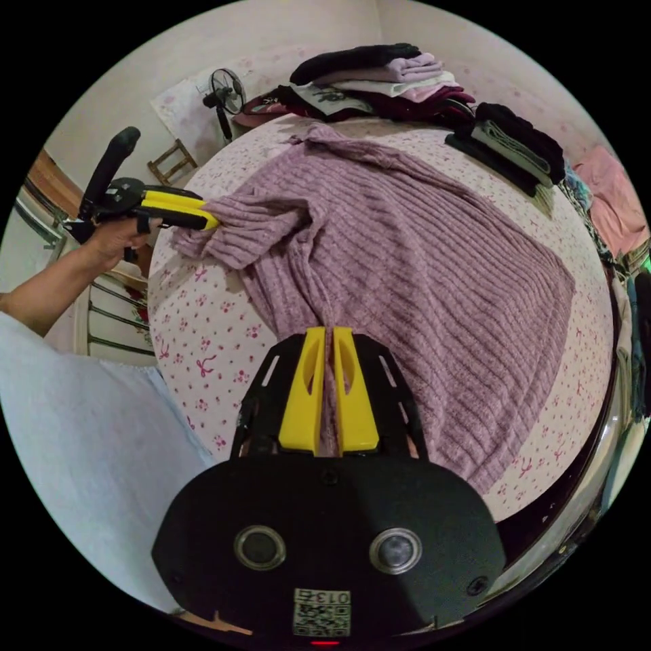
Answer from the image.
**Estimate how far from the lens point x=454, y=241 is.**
20.0 centimetres.

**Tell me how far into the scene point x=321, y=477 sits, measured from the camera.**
4.4 centimetres.

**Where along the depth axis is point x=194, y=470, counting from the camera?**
16.4 centimetres.

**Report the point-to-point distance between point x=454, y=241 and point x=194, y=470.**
44.1 centimetres.

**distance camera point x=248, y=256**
21.5 centimetres.

